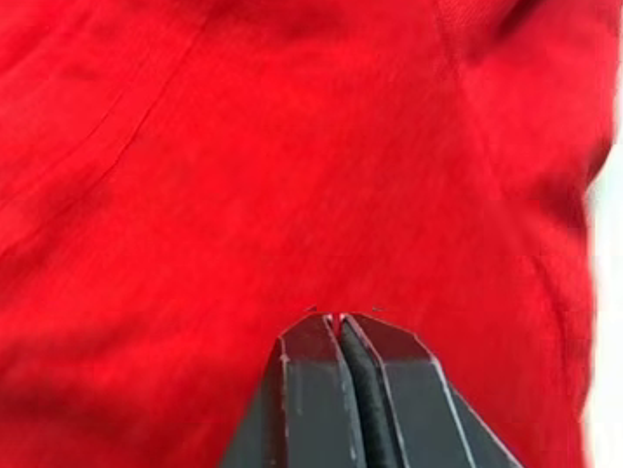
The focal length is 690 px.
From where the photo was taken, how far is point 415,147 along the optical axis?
117mm

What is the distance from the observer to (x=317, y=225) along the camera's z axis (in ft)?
0.36

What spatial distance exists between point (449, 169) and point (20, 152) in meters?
0.07

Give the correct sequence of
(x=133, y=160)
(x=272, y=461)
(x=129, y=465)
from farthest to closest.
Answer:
(x=133, y=160)
(x=129, y=465)
(x=272, y=461)

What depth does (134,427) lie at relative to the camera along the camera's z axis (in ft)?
0.28

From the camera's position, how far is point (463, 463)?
6.3 centimetres

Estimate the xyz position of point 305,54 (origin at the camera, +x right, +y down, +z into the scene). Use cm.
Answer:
(-0.1, -3.2, 12.4)

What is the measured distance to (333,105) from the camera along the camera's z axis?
0.12 meters

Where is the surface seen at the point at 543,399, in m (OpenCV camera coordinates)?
(0.034, 0.024, 0.102)

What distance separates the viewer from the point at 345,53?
12.4 centimetres

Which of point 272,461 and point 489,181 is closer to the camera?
point 272,461

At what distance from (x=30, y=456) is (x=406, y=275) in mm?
60

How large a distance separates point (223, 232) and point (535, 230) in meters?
0.05

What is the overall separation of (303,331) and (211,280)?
2.2cm

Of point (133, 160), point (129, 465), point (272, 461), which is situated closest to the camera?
point (272, 461)

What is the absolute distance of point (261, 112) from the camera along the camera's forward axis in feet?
0.39

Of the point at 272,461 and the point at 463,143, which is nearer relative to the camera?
the point at 272,461

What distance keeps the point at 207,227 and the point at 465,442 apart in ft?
0.18

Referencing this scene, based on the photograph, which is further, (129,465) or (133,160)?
(133,160)

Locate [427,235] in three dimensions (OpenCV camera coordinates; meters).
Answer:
(0.018, 0.000, 0.110)

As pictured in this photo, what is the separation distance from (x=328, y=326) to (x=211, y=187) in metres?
0.03

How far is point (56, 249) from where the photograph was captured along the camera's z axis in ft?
0.32

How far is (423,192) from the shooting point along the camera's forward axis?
11.4 cm
